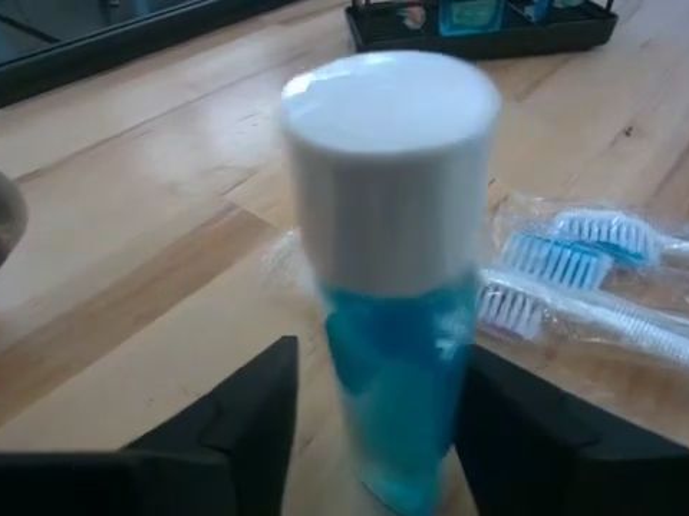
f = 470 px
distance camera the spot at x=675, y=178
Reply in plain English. The camera is 0.189 metres from the spot at x=675, y=178.
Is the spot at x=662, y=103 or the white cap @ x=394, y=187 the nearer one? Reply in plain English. the white cap @ x=394, y=187
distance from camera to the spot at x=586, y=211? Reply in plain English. Around 0.159 metres.
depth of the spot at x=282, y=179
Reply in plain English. 0.203 metres from the camera.
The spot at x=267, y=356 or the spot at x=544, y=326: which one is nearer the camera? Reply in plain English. It's the spot at x=267, y=356.
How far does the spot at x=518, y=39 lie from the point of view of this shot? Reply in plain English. Somewhere near 0.275 metres.
